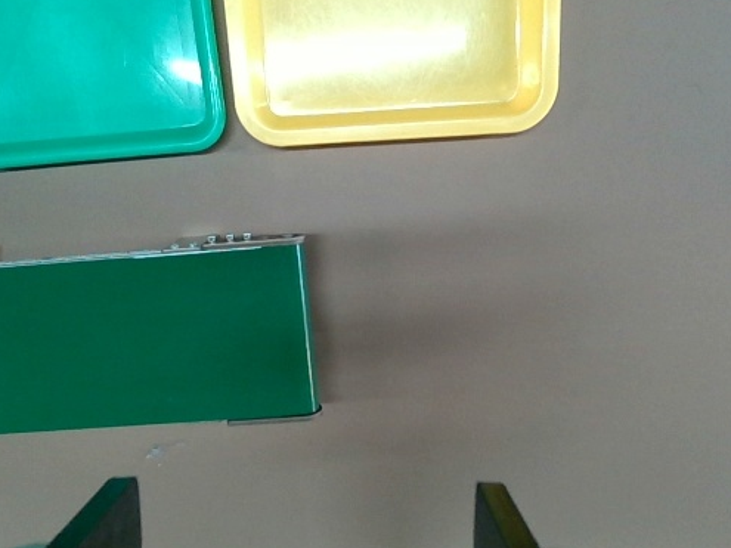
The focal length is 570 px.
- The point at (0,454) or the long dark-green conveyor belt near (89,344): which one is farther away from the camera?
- the point at (0,454)
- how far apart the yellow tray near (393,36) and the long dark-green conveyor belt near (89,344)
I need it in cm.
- 36.5 cm
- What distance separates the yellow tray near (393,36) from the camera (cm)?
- 48.6 cm
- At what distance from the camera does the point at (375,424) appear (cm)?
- 57.2 cm
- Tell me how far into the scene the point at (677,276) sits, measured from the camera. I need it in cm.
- 54.0 cm
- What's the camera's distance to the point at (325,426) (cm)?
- 57.2 cm
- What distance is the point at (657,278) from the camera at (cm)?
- 54.0 cm
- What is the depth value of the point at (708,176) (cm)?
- 51.9 cm
